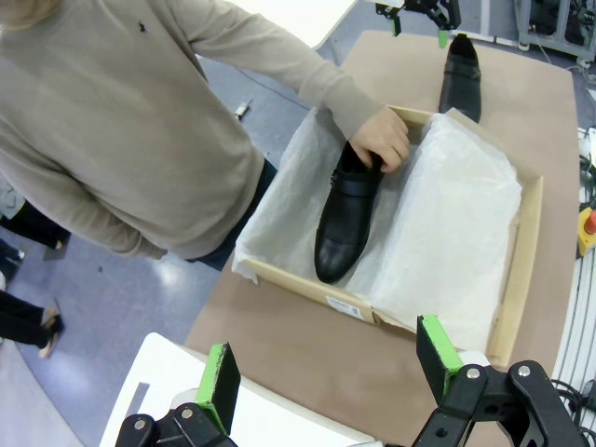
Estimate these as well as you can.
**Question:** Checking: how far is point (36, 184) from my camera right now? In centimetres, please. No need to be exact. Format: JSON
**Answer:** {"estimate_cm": 41}

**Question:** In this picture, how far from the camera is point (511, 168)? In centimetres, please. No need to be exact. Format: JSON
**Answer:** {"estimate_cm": 48}

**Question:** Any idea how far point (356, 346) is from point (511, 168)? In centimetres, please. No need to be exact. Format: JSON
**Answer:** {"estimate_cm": 39}

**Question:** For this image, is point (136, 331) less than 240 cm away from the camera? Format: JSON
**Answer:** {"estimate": true}

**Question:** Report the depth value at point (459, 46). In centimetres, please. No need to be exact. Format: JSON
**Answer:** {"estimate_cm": 61}

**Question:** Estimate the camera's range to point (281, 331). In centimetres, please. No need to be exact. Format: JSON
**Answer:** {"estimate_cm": 54}

